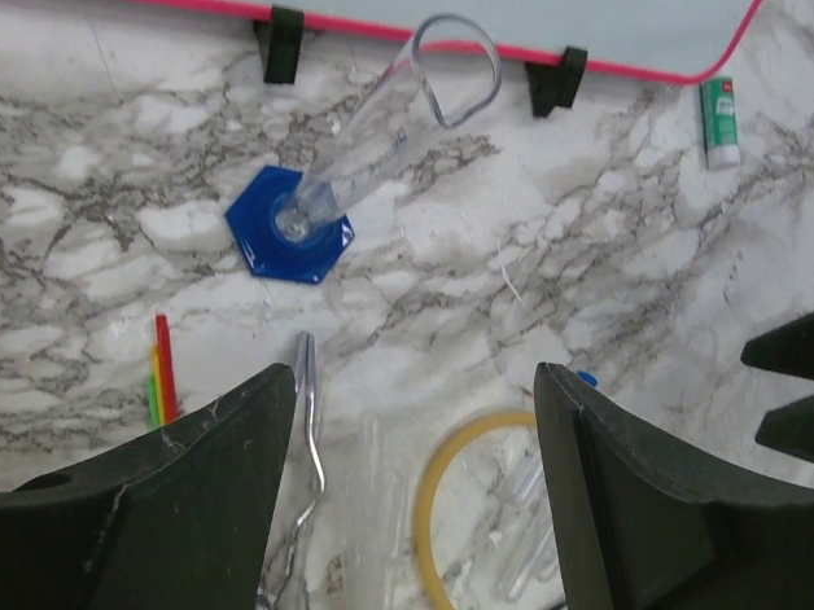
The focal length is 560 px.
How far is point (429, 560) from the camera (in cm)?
27.3
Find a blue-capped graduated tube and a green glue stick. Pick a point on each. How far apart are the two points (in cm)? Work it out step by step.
Blue-capped graduated tube: pixel (307, 202), depth ~ 24.3 cm
Green glue stick: pixel (716, 91), depth ~ 38.1 cm
Difference across the image ~ 26.5 cm
Depth difference = 38.1 - 24.3 = 13.8 cm
Total distance = sqrt(difference across the image**2 + depth difference**2) = sqrt(26.5**2 + 13.8**2) = 29.9 cm
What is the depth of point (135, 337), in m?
0.227
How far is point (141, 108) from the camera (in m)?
0.234
